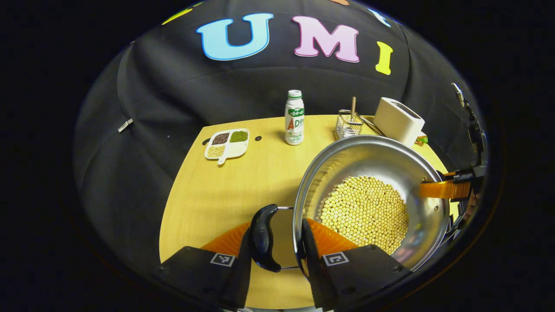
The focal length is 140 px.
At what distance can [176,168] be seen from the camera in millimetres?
665

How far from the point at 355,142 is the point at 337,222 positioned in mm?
135

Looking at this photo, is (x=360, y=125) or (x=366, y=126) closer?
(x=360, y=125)

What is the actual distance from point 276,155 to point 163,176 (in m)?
0.680

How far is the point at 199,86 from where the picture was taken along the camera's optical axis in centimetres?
47.8

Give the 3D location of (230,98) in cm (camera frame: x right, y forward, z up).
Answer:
(-22.0, 57.3, 32.5)

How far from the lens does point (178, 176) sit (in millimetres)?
393

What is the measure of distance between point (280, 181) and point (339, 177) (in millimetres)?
193

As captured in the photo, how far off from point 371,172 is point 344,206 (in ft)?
0.300

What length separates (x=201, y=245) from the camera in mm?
230

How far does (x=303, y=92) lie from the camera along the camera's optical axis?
2.010 feet

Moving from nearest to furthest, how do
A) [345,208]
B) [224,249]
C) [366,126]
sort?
[224,249], [345,208], [366,126]

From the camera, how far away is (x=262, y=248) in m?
0.093

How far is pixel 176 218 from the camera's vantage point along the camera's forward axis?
279 mm

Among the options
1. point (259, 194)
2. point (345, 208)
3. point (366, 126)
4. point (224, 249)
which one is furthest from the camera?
point (366, 126)

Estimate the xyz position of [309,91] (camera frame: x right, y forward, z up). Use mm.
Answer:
(163, 610, 386)

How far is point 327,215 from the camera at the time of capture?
0.173 meters

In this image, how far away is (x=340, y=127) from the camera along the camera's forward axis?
466 millimetres

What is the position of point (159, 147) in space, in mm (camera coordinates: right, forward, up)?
(-659, 570, 69)

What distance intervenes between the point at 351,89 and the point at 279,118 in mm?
451

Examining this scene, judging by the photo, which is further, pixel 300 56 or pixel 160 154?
pixel 160 154

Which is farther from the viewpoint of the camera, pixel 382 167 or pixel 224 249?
pixel 382 167

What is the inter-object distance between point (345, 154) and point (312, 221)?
12.0 centimetres
